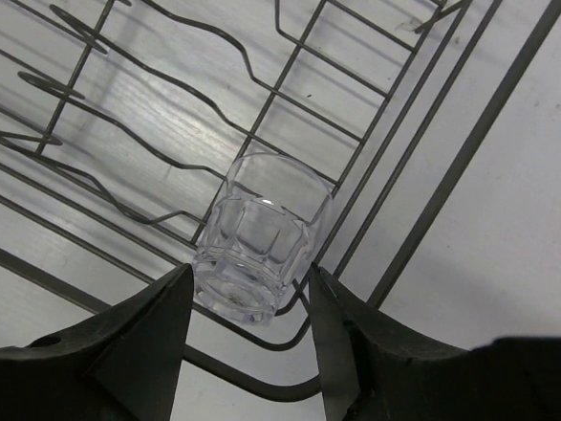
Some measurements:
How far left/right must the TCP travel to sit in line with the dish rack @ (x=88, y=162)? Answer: left by 4.4 in
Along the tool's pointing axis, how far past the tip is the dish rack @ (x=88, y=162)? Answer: 4.4 in
